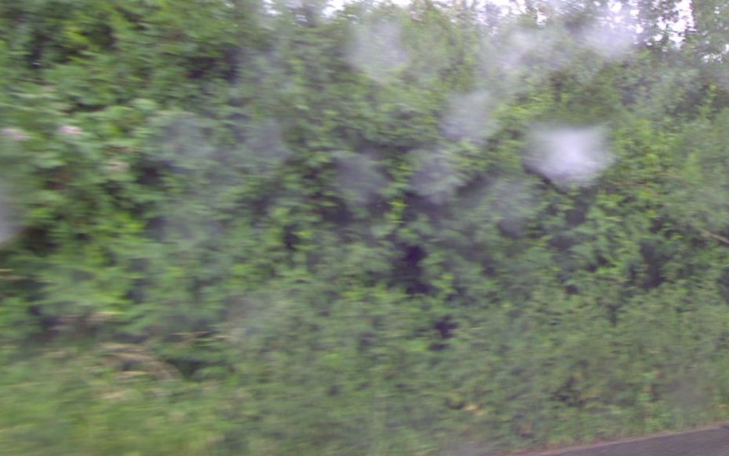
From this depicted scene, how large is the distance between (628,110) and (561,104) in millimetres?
779

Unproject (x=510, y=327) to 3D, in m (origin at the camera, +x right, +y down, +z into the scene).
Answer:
(1.12, 0.73, 5.85)

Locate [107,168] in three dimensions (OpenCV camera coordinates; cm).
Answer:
(-179, -40, 594)

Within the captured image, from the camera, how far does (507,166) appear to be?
6599 mm

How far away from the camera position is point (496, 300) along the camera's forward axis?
20.3 feet

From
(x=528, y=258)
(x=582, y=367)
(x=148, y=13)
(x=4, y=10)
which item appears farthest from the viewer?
(x=4, y=10)

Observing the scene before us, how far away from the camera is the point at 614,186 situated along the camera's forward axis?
260 inches

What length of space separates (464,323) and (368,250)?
0.99 m

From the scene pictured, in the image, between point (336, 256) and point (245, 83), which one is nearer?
point (336, 256)

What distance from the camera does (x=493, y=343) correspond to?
5.79 m

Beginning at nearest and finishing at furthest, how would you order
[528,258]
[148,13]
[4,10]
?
1. [528,258]
2. [148,13]
3. [4,10]

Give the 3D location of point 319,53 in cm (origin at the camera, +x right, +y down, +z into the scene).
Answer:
(-34, -135, 643)

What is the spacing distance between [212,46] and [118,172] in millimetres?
1555

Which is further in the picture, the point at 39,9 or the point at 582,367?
the point at 39,9

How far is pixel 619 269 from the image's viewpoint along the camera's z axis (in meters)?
5.65

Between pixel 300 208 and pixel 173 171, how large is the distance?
955 millimetres

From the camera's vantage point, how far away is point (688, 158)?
264 inches

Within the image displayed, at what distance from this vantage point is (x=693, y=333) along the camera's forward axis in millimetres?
6253

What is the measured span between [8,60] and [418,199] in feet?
12.0

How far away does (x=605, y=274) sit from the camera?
6786mm

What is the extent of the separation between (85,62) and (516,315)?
13.7 feet

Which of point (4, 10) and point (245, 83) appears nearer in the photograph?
point (245, 83)

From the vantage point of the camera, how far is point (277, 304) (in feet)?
16.8
